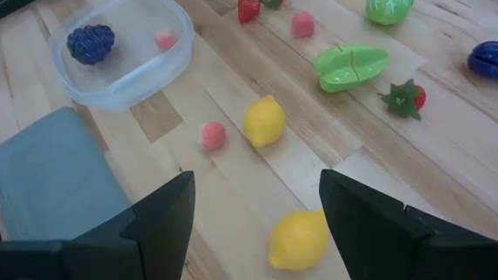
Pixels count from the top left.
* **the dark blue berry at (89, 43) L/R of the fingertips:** left
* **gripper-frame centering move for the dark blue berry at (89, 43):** left: 192 mm and up: 35 mm
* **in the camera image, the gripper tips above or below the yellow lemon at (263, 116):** below
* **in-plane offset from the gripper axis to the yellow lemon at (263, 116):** right: 20 mm and down: 27 mm
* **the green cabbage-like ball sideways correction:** right: 168 mm
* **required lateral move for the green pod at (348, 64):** right
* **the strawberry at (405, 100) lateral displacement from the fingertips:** right: 157 mm
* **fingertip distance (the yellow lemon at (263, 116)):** 170 mm
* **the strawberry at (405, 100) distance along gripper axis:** 170 mm
